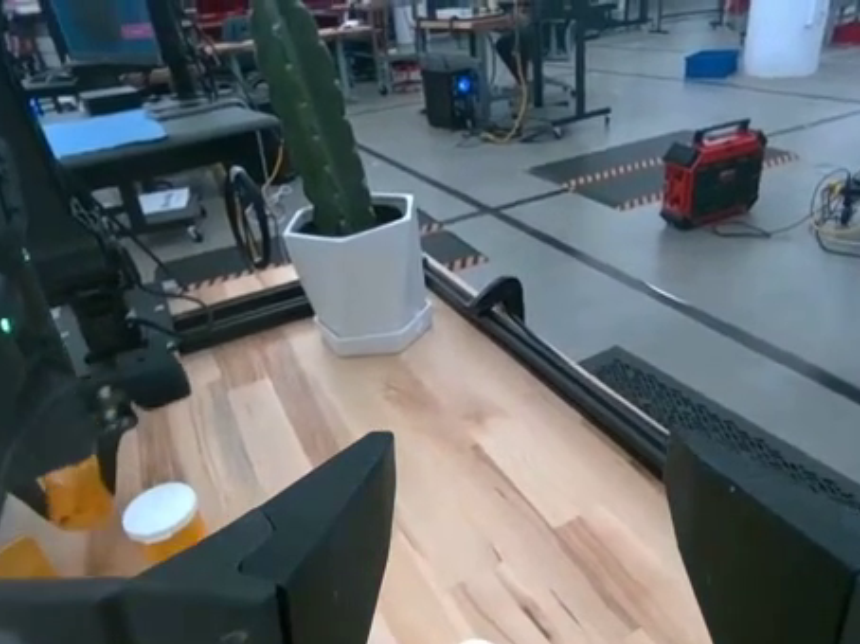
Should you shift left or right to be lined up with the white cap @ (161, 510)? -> left
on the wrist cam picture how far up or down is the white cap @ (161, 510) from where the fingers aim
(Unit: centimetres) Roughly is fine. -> 19 down
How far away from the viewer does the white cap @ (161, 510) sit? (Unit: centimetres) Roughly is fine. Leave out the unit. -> 39
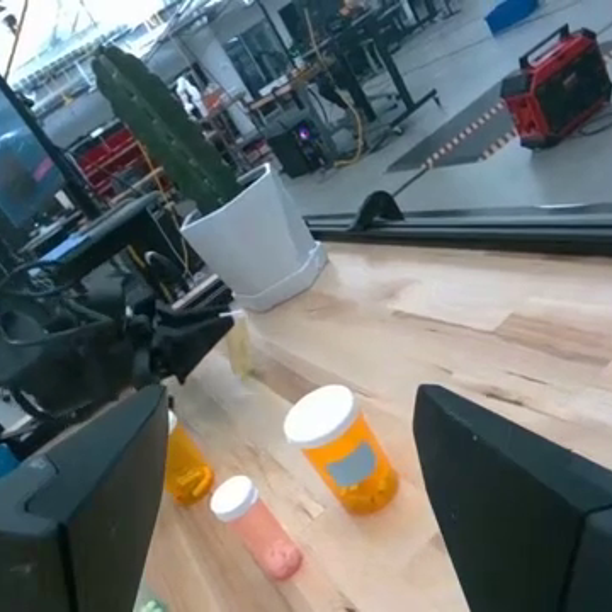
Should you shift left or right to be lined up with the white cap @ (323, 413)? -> right
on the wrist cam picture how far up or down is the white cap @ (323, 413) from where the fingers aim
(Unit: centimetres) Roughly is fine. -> 11 down
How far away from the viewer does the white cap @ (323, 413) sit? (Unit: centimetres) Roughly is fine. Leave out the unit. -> 31
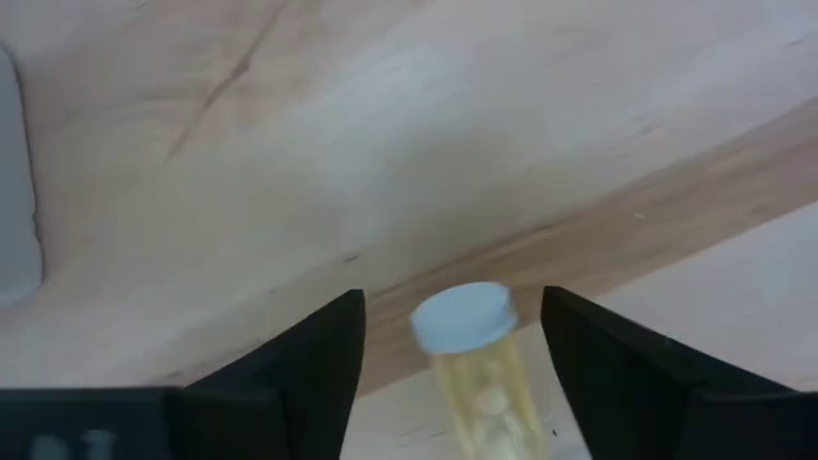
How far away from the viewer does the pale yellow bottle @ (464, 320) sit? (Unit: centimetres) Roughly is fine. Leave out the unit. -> 11
